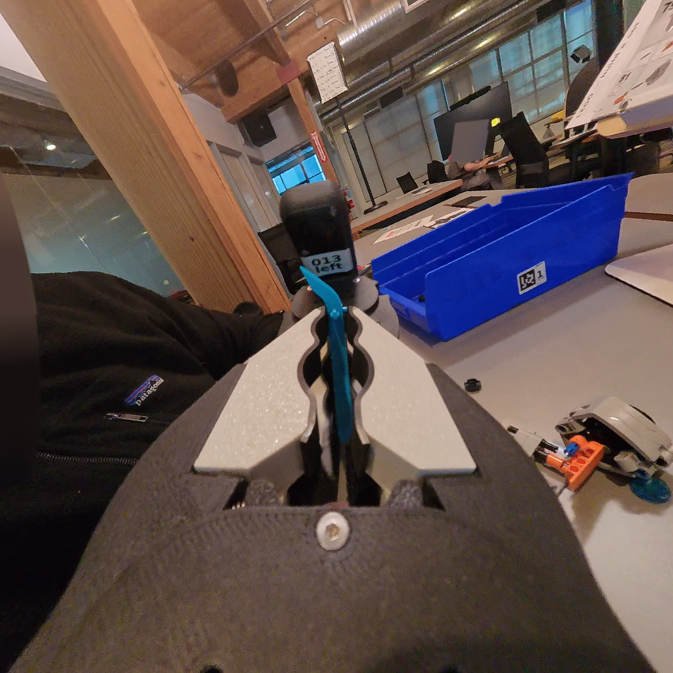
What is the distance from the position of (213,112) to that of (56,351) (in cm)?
539.3

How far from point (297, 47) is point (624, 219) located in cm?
540.2

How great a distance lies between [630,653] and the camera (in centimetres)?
4.0

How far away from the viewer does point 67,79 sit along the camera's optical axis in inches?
21.45

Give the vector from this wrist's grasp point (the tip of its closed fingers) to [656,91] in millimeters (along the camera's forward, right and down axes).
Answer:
(103, 289, -207)

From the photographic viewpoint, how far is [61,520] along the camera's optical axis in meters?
0.17

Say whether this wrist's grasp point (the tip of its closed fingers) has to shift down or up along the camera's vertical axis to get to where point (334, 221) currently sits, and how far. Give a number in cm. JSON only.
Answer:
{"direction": "up", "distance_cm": 6.3}

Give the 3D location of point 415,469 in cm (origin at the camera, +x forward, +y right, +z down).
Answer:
(6.4, 1.8, 3.0)

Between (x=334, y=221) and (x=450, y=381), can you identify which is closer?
(x=450, y=381)

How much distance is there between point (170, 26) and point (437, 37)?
3.94m

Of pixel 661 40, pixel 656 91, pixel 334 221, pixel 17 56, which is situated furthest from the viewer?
pixel 17 56

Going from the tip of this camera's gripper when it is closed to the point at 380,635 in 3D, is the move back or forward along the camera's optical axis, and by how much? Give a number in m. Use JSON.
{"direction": "back", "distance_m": 0.114}

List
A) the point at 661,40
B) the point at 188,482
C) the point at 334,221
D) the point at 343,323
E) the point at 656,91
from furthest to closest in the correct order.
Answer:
the point at 661,40 > the point at 656,91 > the point at 334,221 > the point at 343,323 > the point at 188,482

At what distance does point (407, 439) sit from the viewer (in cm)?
7.0

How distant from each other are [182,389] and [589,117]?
58.5 cm

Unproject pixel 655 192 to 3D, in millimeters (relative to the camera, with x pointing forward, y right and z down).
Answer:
(515, 583, -263)

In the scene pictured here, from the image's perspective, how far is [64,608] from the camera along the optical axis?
1.72 inches

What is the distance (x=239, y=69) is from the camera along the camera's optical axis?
4.16 metres

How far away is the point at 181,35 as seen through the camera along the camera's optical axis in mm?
3203

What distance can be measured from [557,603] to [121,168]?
0.85 metres

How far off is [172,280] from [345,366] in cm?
334.6

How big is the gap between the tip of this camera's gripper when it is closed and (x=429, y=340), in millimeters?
281

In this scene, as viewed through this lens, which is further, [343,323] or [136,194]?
[136,194]

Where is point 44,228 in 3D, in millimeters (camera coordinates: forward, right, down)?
(2226, -2303, -850)

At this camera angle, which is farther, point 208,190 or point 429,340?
point 208,190

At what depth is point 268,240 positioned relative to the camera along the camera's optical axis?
2547mm

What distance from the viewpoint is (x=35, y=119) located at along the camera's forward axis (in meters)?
2.16
